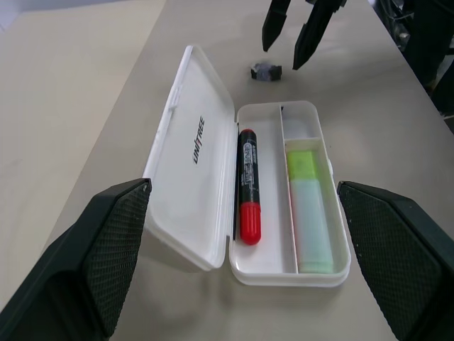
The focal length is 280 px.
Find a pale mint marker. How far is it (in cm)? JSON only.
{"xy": [314, 253], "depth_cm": 20.4}
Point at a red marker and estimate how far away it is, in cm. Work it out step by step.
Position in the image: (250, 199)
Endpoints: (239, 187), (258, 187)
Apparent span = 258 - 239 = 19 px
True span: about 1.6 cm
Depth = focal length * true span / apparent span = 280 * 1.6 / 19 = 23.6 cm
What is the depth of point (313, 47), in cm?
27.2
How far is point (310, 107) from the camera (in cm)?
29.6
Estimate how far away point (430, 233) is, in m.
0.064
